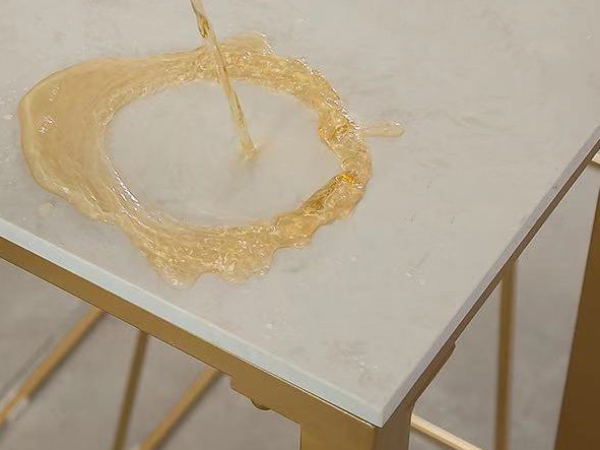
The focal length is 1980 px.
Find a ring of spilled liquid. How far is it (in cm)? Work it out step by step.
Pixel: (156, 234)
Edge pixels: (22, 130), (363, 185)
Size in pixels = sqrt((363 - 22)^2 + (185 - 130)^2) = 345 px
Actual size: about 20.2 cm
Depth = focal length * actual size / size in pixels = 1980 * 20.2 / 345 = 115.9 cm
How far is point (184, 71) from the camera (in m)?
1.204
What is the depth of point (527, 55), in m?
1.208
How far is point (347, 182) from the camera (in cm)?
114.1
